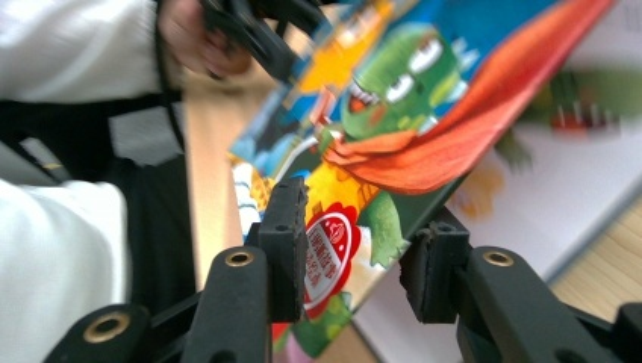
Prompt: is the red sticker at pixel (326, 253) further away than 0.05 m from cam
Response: yes

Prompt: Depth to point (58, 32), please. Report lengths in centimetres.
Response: ~30.4 cm

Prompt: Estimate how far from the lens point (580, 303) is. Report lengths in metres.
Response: ~0.160 m

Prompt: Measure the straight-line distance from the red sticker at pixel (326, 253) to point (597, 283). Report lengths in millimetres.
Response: ~154 mm

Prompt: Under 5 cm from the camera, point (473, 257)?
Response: no

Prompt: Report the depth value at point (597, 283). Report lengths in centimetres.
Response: ~16.6 cm

